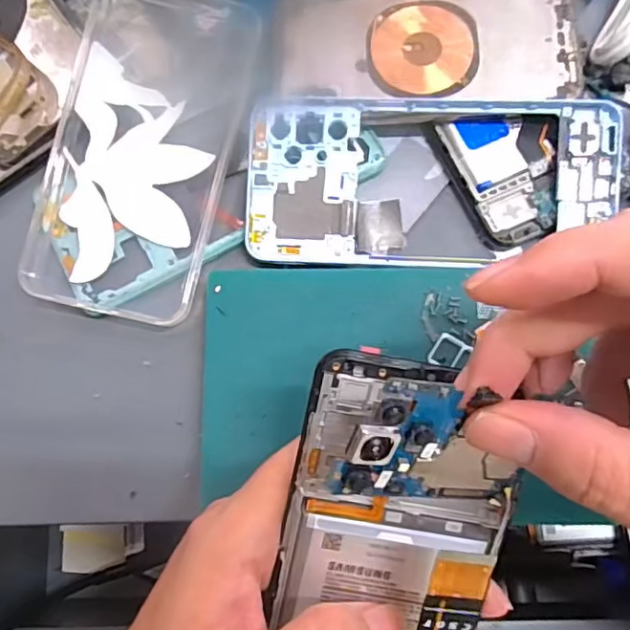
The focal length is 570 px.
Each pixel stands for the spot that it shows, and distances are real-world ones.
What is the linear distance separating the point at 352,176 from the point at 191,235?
8.0 centimetres

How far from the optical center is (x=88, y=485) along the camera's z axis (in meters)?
0.244

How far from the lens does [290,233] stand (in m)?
0.269

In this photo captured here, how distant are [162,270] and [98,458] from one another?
91 millimetres

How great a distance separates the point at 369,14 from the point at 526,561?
317 mm

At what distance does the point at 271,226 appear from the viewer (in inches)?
10.55

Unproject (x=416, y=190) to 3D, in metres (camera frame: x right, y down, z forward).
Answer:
(0.048, -0.059, 0.281)

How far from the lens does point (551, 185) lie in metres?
0.273

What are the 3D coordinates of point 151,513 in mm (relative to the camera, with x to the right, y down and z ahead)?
(-72, 88, 240)

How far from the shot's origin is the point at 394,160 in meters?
0.283

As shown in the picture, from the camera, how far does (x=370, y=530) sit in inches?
7.40

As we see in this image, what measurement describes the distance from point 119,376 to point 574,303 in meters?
0.190

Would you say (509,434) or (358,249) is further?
(358,249)

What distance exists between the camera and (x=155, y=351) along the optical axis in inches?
10.16

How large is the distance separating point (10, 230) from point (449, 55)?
229 mm

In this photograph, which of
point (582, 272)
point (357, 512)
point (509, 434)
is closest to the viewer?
point (582, 272)

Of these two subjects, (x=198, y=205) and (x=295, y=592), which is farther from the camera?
(x=198, y=205)

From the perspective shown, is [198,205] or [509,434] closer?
[509,434]

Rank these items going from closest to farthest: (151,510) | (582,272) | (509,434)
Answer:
1. (582,272)
2. (509,434)
3. (151,510)

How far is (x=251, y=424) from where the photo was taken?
235mm

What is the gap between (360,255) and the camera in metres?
0.269

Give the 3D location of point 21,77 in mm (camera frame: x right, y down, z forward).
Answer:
(-145, -117, 273)

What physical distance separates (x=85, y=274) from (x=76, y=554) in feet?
0.759
